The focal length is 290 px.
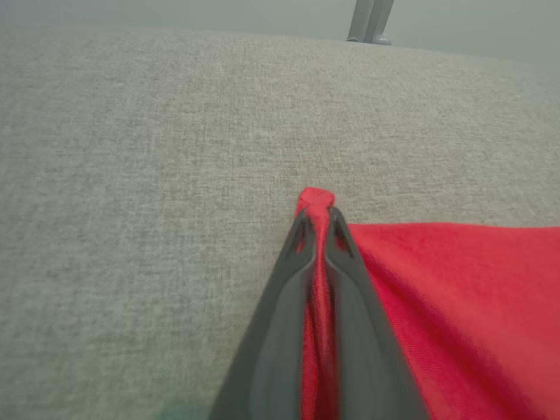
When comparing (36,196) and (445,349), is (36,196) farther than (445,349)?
Yes

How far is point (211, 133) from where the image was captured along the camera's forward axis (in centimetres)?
12.3

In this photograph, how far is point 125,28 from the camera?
0.175 meters

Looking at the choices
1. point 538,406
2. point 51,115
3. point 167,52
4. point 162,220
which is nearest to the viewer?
point 538,406

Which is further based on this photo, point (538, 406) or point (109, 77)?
point (109, 77)

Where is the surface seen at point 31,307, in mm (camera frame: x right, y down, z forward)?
(-66, 26, 81)

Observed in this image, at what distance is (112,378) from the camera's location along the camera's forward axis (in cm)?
7.3

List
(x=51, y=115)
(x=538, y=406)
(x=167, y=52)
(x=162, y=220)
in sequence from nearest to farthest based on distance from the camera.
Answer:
(x=538, y=406)
(x=162, y=220)
(x=51, y=115)
(x=167, y=52)

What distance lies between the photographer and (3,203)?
9.9 centimetres

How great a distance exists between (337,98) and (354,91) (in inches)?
0.57

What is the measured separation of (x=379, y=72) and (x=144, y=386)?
187 millimetres

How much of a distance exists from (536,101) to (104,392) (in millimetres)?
262

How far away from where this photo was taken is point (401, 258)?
0.092m

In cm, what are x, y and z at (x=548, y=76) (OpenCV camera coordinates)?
(21.7, -10.8, 20.0)

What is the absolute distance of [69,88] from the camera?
0.135 meters

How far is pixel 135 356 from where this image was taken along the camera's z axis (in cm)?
7.6

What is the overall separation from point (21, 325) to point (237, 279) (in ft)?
0.184

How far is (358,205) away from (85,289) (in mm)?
90

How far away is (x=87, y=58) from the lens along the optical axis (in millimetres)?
152

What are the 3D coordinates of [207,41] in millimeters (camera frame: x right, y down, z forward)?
(-43, -102, 173)

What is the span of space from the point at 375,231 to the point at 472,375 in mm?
50

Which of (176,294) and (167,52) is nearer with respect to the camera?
(176,294)

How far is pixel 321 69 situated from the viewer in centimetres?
16.4
